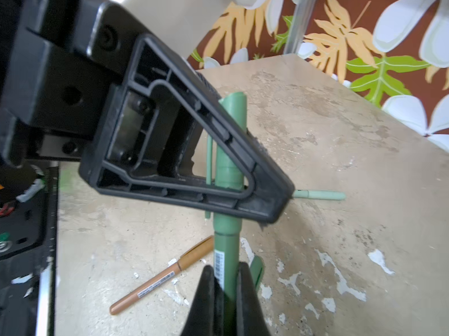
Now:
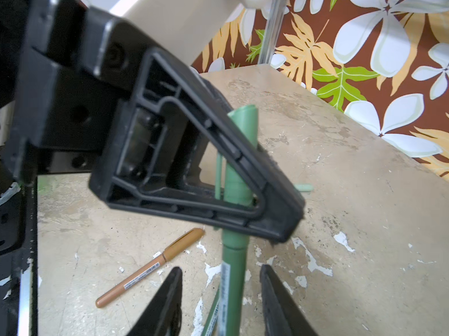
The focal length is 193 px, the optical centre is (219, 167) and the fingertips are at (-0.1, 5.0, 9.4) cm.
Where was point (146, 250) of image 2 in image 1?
[161, 255]
